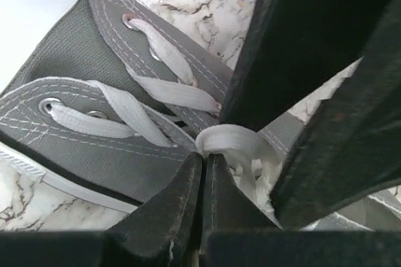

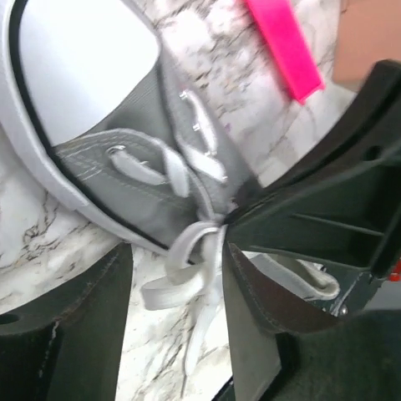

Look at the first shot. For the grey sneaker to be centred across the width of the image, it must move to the right.
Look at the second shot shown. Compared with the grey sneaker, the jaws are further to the right in the image.
